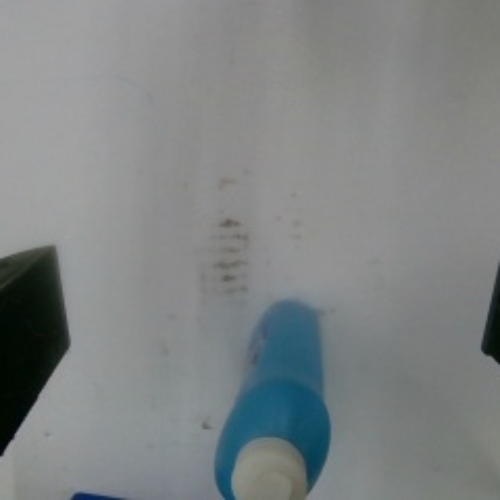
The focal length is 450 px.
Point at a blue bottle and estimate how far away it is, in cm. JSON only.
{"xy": [273, 444], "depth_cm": 19.8}
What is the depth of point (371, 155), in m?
0.343
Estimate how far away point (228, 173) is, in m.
0.362
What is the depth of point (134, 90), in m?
0.365
